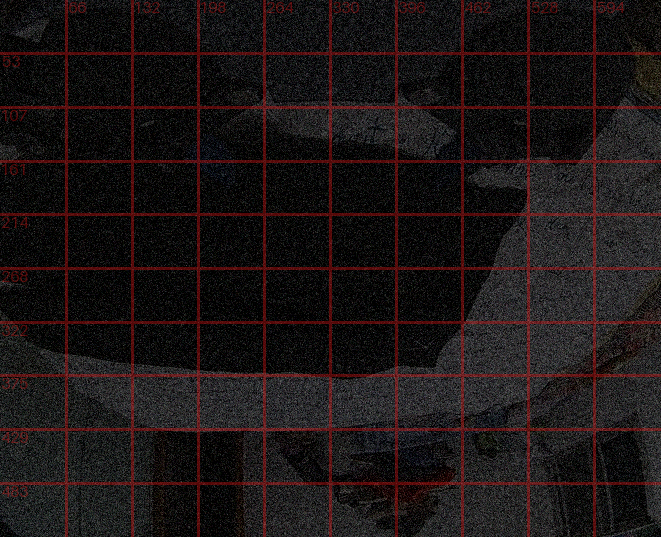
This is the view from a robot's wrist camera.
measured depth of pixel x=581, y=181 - 206 millimetres
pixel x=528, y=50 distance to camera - 42 millimetres
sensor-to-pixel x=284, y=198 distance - 210 millimetres
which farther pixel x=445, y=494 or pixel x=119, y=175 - pixel x=445, y=494
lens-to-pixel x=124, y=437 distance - 1001 millimetres
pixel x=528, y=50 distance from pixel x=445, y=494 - 3256 millimetres
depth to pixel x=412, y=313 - 329 millimetres
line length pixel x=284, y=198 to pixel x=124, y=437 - 1469 millimetres
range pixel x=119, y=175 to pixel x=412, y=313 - 308 millimetres
